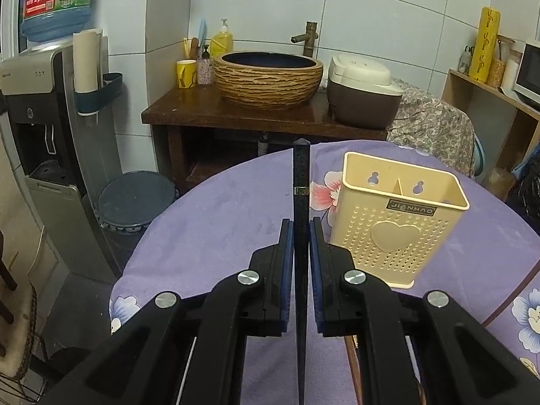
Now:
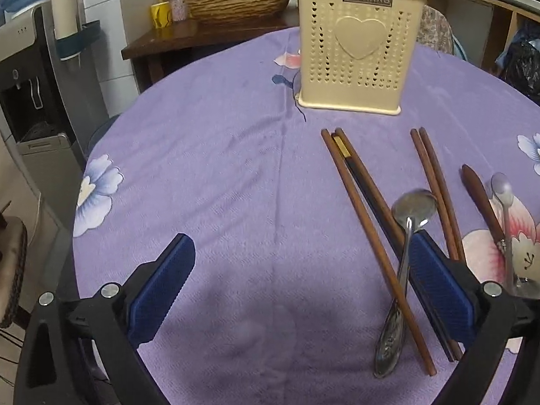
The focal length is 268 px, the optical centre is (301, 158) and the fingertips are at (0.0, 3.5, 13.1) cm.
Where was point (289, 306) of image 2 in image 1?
out of view
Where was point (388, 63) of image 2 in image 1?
[414, 255]
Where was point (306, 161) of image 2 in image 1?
[324, 347]
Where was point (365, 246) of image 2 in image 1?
out of view
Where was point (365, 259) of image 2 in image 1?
out of view
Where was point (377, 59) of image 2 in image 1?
[404, 252]
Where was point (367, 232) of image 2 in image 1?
out of view
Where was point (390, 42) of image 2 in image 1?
[420, 242]
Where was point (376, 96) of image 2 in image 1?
[394, 275]
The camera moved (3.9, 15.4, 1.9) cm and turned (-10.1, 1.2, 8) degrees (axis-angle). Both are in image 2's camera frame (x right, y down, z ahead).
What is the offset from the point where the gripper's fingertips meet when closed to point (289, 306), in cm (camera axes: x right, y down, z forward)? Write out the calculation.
Match in image 1: out of view, so can't triangulate
Estimated depth ≈ 14.6 cm
Right of the camera ≈ -0.7 cm
Down from the camera ≈ 9.1 cm
Offset = (right, down, depth) - fingertips = (-0.7, 9.1, 14.6) - (0.0, 3.5, 13.1) = (-0.7, 5.6, 1.5) cm
Between the fingers? no
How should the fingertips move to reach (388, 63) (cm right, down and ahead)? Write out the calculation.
Match in image 1: (414, 255)
Lens distortion: too large to triangulate
Estimated depth ≈ 28.3 cm
Right of the camera ≈ 10.1 cm
Down from the camera ≈ -10.9 cm
Offset = (right, down, depth) - fingertips = (10.1, -10.9, 28.3) - (0.0, 3.5, 13.1) = (10.1, -14.4, 15.2) cm
Between the fingers? no
